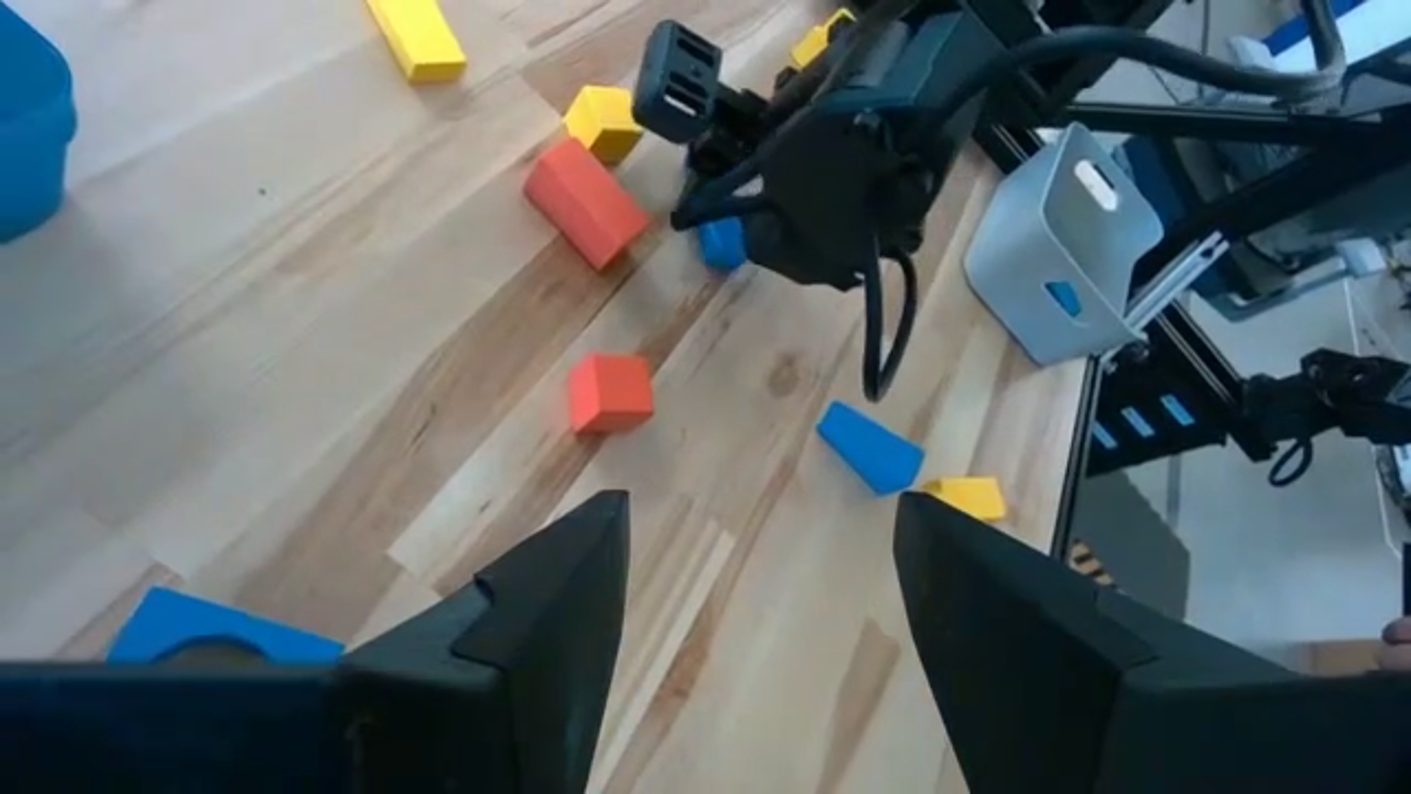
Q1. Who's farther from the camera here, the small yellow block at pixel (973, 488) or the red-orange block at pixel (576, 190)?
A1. small yellow block

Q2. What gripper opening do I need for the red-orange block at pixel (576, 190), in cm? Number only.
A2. 4.0

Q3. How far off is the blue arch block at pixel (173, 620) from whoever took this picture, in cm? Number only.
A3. 22.1

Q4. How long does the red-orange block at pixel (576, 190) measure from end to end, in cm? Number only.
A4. 6.1

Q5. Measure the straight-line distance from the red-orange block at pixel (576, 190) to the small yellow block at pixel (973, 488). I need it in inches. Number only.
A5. 12.6

